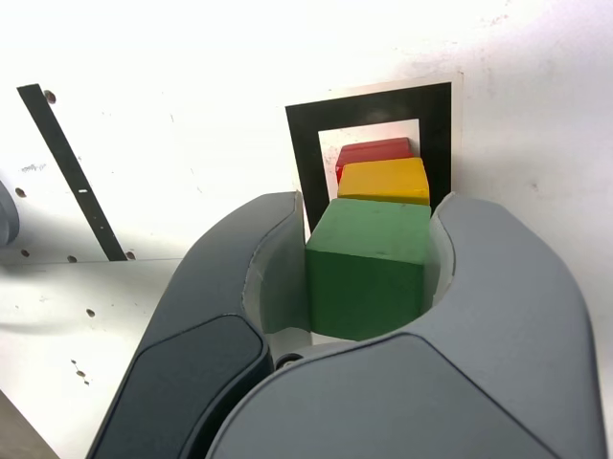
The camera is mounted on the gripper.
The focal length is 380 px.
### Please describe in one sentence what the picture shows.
A grey gripper has a green block between its fingers, with a yellow-orange block and a red block beyond it near a black square outline on a white surface.

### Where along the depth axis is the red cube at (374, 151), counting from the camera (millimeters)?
217 millimetres

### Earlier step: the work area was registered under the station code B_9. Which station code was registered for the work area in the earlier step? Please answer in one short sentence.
The registered station code was B_9.

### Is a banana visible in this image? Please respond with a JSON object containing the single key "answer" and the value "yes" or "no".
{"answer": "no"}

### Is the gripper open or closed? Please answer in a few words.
Partly open, around a block.

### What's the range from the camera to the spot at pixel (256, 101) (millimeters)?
235 millimetres

